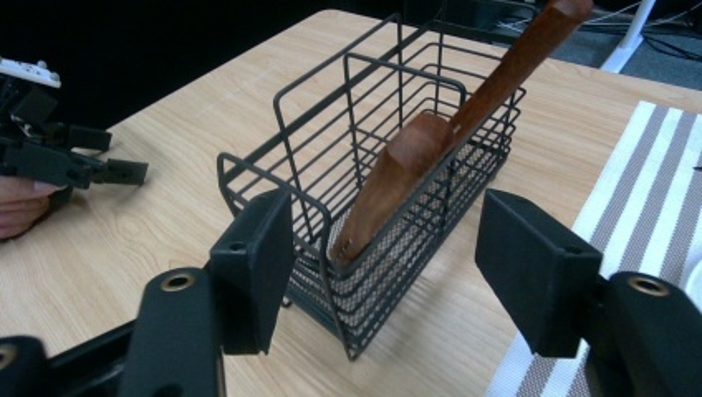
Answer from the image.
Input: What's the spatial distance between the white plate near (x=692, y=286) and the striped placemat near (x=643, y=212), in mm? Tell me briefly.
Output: Roughly 80 millimeters in a straight line.
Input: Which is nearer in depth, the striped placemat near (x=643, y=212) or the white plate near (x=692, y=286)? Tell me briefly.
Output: The white plate is the nearer one.
